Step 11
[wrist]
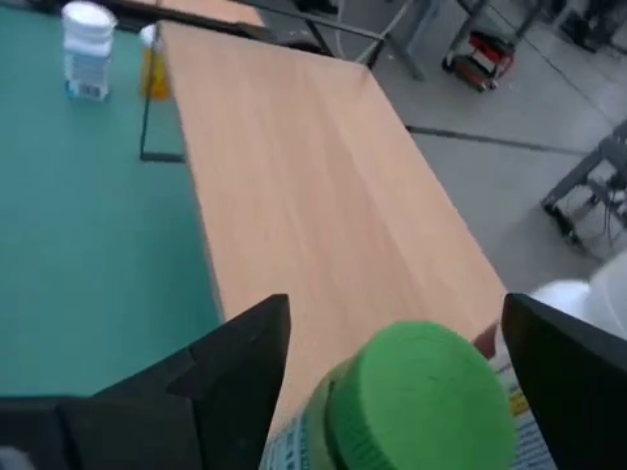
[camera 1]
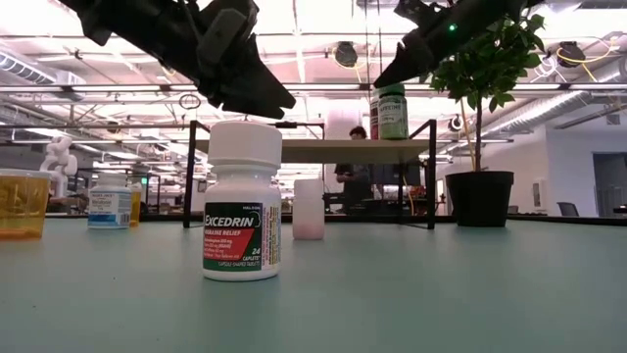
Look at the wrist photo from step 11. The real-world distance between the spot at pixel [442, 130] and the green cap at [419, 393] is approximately 2.66 meters.
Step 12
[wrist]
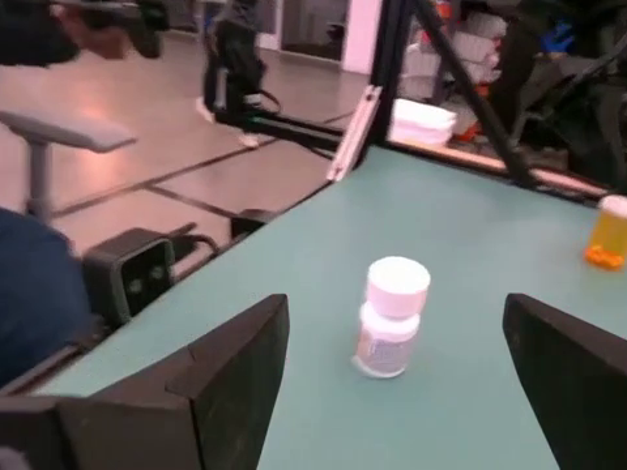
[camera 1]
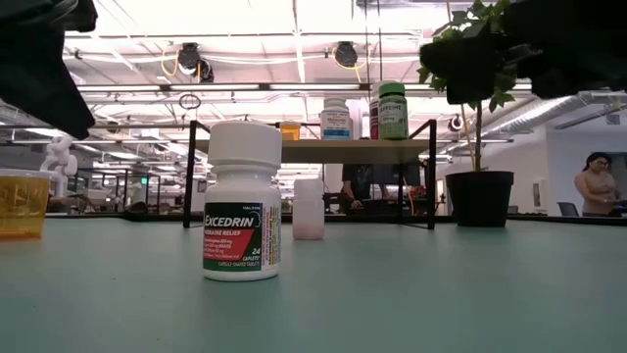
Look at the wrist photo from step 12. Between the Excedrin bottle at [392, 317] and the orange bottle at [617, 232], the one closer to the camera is the Excedrin bottle.
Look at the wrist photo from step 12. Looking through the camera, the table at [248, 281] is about 0.32 meters away.
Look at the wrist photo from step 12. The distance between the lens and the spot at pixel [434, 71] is 2.31 meters.
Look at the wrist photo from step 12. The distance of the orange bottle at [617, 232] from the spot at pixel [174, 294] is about 0.40 meters.
